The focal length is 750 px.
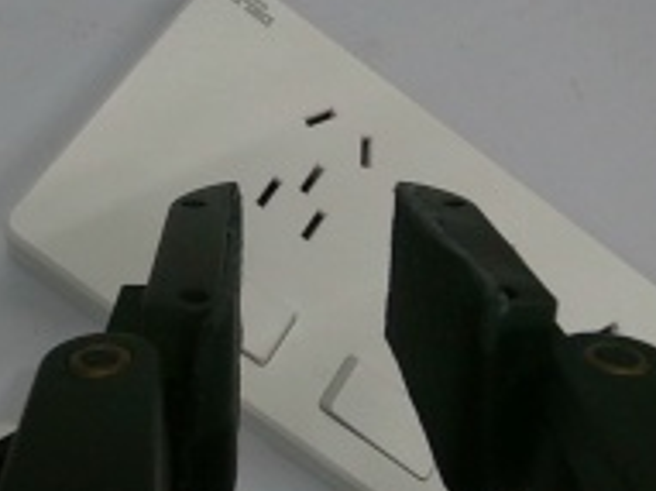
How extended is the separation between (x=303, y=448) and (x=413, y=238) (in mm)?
78

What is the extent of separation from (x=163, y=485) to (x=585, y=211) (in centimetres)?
19.0

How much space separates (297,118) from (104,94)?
0.053 meters

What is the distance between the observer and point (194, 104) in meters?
0.170

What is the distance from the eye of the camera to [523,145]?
0.734 ft

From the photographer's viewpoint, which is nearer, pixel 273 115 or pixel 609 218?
pixel 273 115

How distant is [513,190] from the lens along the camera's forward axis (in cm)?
18.9

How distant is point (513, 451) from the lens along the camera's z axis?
0.082m

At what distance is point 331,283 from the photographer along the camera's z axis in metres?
0.170

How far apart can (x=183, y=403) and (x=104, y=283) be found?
0.275 ft

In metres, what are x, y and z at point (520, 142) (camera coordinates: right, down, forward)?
(0.056, -0.030, 0.224)

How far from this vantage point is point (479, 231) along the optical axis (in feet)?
0.307

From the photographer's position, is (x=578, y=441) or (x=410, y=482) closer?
(x=578, y=441)

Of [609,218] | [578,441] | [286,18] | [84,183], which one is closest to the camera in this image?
[578,441]

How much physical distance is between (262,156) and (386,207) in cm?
3.2

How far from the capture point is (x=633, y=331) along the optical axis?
0.191 metres

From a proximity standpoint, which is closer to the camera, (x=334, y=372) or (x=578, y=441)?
(x=578, y=441)

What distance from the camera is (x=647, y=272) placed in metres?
0.227

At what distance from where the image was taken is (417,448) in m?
0.166

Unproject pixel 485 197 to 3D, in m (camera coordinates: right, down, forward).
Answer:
(0.038, -0.012, 0.186)

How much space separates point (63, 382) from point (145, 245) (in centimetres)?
9.4

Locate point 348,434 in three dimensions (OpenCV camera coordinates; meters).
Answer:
(0.004, 0.041, 0.163)

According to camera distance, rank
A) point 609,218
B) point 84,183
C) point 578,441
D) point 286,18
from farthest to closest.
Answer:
point 609,218, point 286,18, point 84,183, point 578,441
